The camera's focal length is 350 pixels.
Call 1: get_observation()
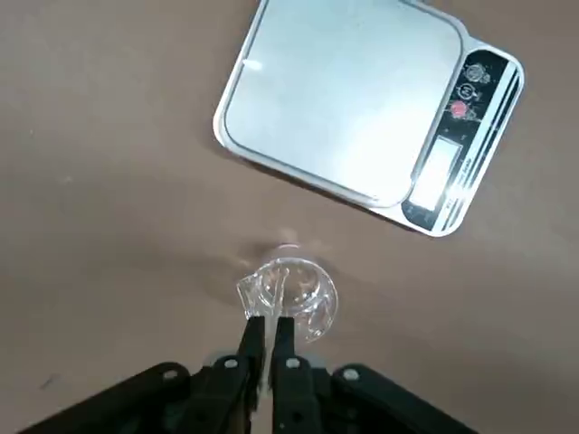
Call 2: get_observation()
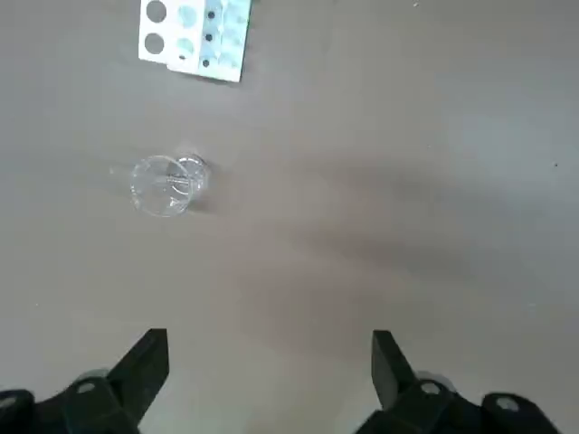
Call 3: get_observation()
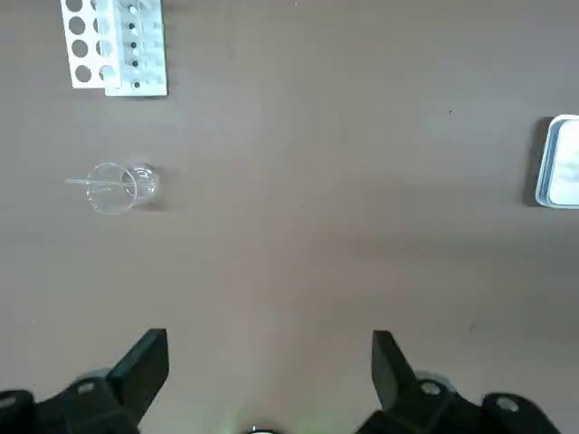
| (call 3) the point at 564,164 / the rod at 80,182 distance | 814 mm. |
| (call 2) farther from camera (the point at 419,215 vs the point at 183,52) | The point at 419,215. |
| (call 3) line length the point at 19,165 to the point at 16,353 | 376 mm. |
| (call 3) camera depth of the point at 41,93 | 585 mm. |
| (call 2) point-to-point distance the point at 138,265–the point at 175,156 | 190 mm. |
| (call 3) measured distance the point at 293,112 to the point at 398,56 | 189 mm. |
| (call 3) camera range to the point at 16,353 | 691 mm. |
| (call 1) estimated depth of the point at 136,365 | 298 mm. |
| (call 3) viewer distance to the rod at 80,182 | 616 mm. |
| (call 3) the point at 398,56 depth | 560 mm. |
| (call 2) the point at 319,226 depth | 540 mm. |
